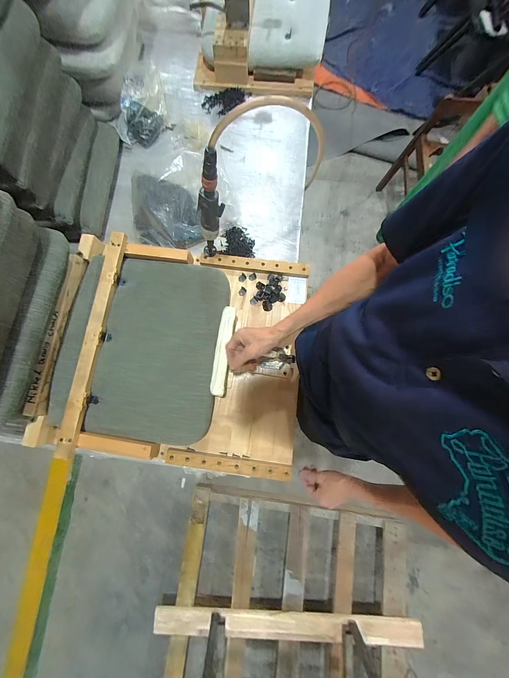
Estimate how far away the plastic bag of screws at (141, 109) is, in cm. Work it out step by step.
Endpoints: (148, 60), (131, 146)
Physical size ≈ 27.1 cm
Apparent size = √((148 − 131)² + (146 − 60)²) = 88 px
Focal length ≈ 250 px
Depth = focal length × physical size ÷ apparent size = 250 × 27.1 ÷ 88 = 77.0 cm
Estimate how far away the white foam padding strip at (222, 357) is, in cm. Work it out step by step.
Endpoints: (229, 305), (216, 397)
Physical size ≈ 21.7 cm
Apparent size = √((229 − 216)² + (397 − 305)²) = 93 px
Depth = focal length × physical size ÷ apparent size = 250 × 21.7 ÷ 93 = 58.3 cm
